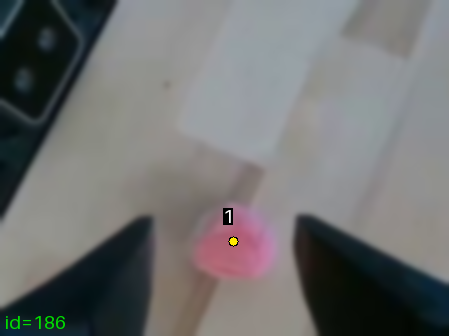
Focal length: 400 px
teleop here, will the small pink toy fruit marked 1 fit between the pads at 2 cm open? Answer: no
